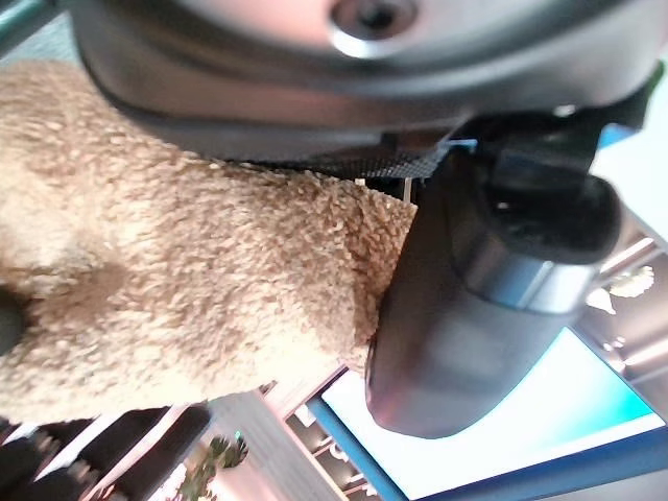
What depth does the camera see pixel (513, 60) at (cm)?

4.3 cm

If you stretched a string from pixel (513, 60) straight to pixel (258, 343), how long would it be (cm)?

7.3 cm

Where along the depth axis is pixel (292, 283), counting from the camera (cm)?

7.8 cm

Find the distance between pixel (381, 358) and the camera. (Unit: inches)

3.1 in

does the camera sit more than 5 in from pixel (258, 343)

no

